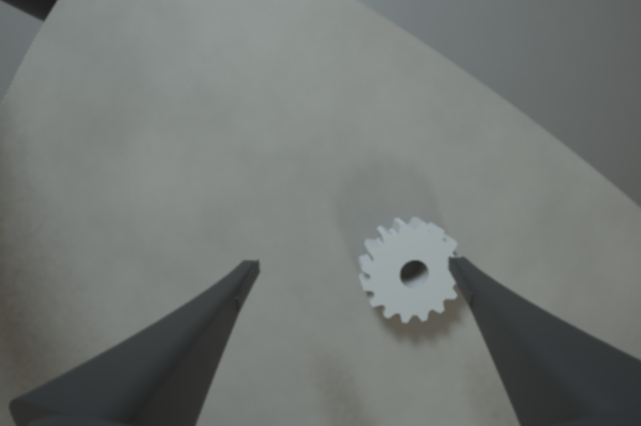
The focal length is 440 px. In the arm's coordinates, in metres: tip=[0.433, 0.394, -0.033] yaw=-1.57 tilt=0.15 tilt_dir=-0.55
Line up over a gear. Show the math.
Gear: pixel (417, 286)
Going straight down, the gripper lands at: (343, 234)
Offset right in the picture ≈ 0.036 m
Offset up in the picture ≈ -0.026 m
Picture right, in the arm's axes = (cos(yaw), sin(yaw)) = (cos(-1.57), sin(-1.57)) = (0.001, -1.000)
Picture up, in the arm's axes = (-sin(yaw), cos(yaw)) = (1.000, 0.001)
Move = offset right × picture right + offset up × picture up = 0.036 × (0.001, -1.000) + (-0.026) × (1.000, 0.001) = (-0.026, -0.036) m
Goal = tip + move = (0.433, 0.394) + (-0.026, -0.036) = (0.407, 0.358) m
Length of the move = √((-0.026)² + (-0.036)²) = 0.044 m
Lined up to begin with (within 0.02 m)? 0.044 ≥ 0.02, so no
